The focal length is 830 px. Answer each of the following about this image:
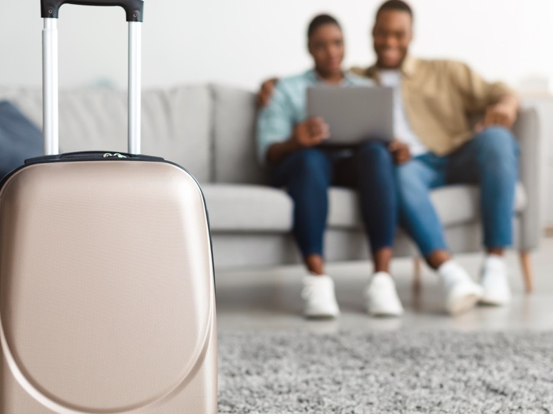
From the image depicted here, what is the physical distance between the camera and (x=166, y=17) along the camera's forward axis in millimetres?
5314

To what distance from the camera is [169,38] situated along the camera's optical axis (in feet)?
17.5

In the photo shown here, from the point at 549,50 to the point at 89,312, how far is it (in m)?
4.79

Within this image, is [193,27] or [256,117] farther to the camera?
[193,27]

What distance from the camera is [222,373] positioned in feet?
5.01

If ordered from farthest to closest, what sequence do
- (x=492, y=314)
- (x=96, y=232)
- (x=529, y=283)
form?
(x=529, y=283)
(x=492, y=314)
(x=96, y=232)

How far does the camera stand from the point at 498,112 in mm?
2542

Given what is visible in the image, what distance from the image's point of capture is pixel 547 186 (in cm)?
482

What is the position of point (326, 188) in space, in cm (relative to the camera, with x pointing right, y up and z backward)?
(14, 5, -232)

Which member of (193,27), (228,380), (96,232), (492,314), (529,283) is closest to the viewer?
(96,232)

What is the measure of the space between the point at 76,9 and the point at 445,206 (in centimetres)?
355

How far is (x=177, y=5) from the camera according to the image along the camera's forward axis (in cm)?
533

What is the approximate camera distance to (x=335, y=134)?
2.45 m

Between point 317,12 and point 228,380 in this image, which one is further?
point 317,12

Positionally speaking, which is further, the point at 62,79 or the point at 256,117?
the point at 62,79

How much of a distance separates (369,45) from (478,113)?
8.64 ft

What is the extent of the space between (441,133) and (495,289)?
1.92 feet

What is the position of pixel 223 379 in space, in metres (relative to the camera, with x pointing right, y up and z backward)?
(-0.09, -0.31, -1.48)

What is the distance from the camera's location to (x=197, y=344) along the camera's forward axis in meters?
1.00

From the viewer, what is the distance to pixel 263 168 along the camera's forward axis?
2826mm

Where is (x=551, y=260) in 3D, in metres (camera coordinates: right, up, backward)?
(1.15, -0.22, -3.50)

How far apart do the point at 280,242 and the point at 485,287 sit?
1.97ft

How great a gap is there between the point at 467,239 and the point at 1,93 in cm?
155
